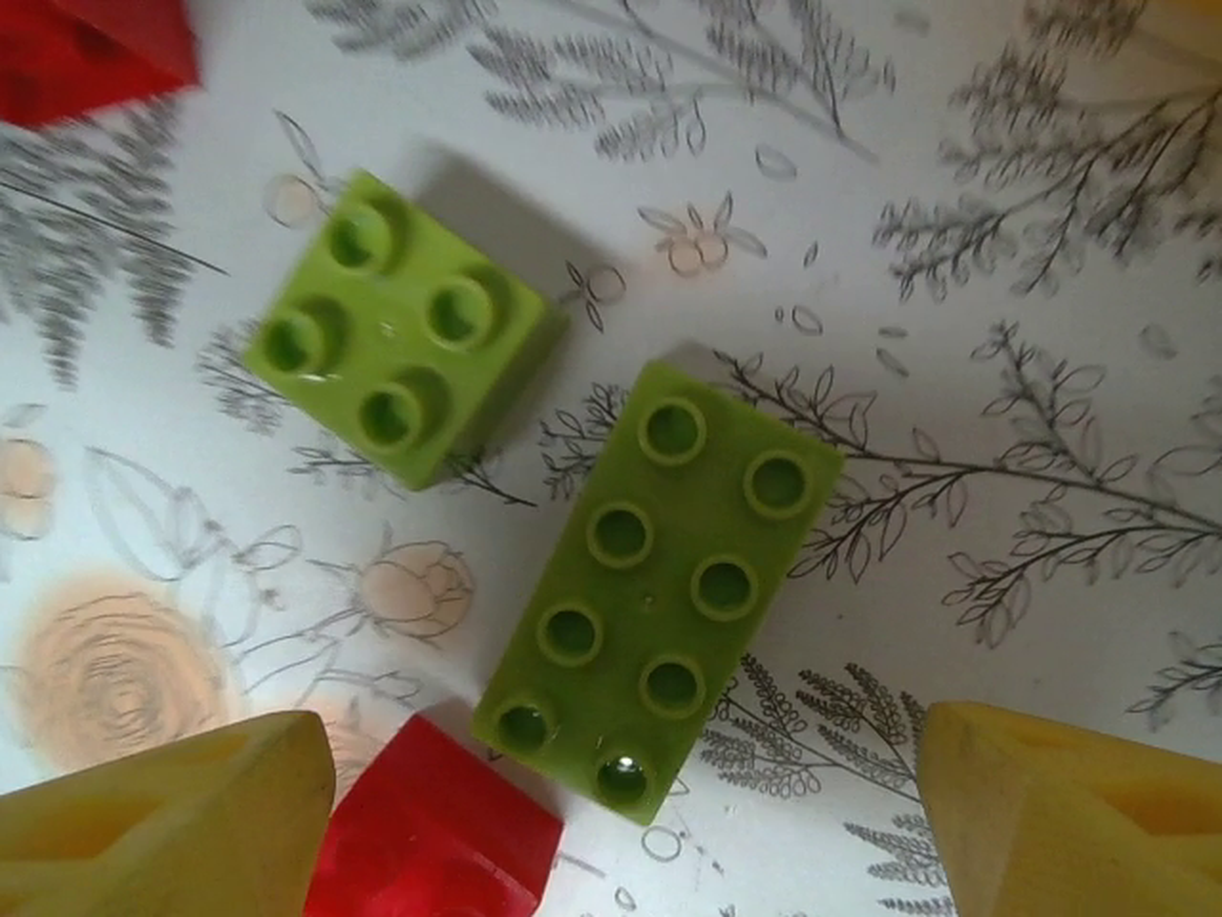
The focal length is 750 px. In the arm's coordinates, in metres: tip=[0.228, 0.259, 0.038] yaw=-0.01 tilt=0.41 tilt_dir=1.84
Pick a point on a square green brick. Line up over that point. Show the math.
Square green brick: at (392, 325)
Going straight down, the gripper lands at: (636, 701)
Offset right in the image ≈ -0.031 m
Offset up in the image ≈ 0.053 m
Image right, in the arm's axes = (cos(yaw), sin(yaw)) = (cos(-0.01), sin(-0.01)) = (1.000, -0.010)
Image up, in the arm's axes = (-sin(yaw), cos(yaw)) = (0.010, 1.000)
Move = offset right * image right + offset up * image up = -0.031 * (1.000, -0.010) + 0.053 * (0.010, 1.000) = (-0.030, 0.053) m
Target = tip + move = (0.228, 0.259) + (-0.030, 0.053) = (0.198, 0.312) m
Length of the move = sqrt((-0.030)^2 + 0.053^2) = 0.061 m
Lined up before the move (within 0.02 m)? 0.061 >= 0.02, so no
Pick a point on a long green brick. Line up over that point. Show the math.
Long green brick: at (659, 583)
Going straight down, the gripper lands at: (636, 701)
Offset right in the image ≈ 0.003 m
Offset up in the image ≈ 0.017 m
Image right, in the arm's axes = (cos(yaw), sin(yaw)) = (cos(-0.01), sin(-0.01)) = (1.000, -0.010)
Image up, in the arm's axes = (-sin(yaw), cos(yaw)) = (0.010, 1.000)
Move = offset right * image right + offset up * image up = 0.003 * (1.000, -0.010) + 0.017 * (0.010, 1.000) = (0.003, 0.017) m
Target = tip + move = (0.228, 0.259) + (0.003, 0.017) = (0.231, 0.276) m
Length of the move = sqrt(0.003^2 + 0.017^2) = 0.017 m
Lined up before the move (within 0.02 m)? 0.017 < 0.02, so yes
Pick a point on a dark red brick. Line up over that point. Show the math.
Dark red brick: at (430, 841)
Going straight down, the gripper lands at: (636, 701)
Offset right in the image ≈ -0.029 m
Offset up in the image ≈ -0.018 m
Image right, in the arm's axes = (cos(yaw), sin(yaw)) = (cos(-0.01), sin(-0.01)) = (1.000, -0.010)
Image up, in the arm's axes = (-sin(yaw), cos(yaw)) = (0.010, 1.000)
Move = offset right * image right + offset up * image up = -0.029 * (1.000, -0.010) + (-0.018) * (0.010, 1.000) = (-0.029, -0.018) m
Target = tip + move = (0.228, 0.259) + (-0.029, -0.018) = (0.199, 0.241) m
Length of the move = sqrt((-0.029)^2 + (-0.018)^2) = 0.034 m
Lined up before the move (within 0.02 m)? 0.034 >= 0.02, so no
